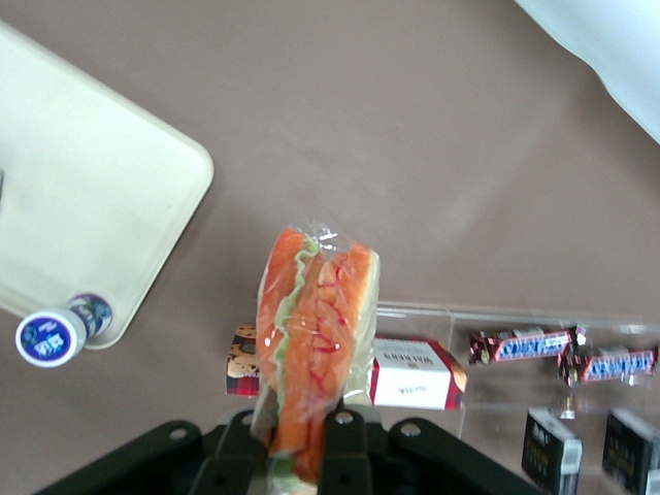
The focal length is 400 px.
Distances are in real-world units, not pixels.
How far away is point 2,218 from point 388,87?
45.6cm

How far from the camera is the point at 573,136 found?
49.2 cm

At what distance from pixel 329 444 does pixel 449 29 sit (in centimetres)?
49.2

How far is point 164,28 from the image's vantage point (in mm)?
427

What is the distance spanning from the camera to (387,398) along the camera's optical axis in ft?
1.286

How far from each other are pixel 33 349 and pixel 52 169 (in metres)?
0.193

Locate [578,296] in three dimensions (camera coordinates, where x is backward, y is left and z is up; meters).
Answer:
(-0.521, -0.321, -0.064)

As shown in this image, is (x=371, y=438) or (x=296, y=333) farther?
(x=296, y=333)

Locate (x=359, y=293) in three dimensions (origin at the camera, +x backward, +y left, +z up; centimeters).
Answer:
(-14.1, -0.9, -1.6)

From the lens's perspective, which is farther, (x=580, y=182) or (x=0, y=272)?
(x=580, y=182)

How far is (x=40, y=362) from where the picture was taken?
14.89 inches

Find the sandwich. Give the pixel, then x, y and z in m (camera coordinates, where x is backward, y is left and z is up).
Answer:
(312, 334), at (-0.127, 0.007, -0.028)

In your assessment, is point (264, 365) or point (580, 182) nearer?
point (264, 365)

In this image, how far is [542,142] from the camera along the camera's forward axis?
0.489m

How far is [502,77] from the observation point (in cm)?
47.3

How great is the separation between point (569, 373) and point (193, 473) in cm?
53.2

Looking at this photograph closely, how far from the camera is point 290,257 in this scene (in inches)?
5.88

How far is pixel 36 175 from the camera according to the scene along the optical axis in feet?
1.417
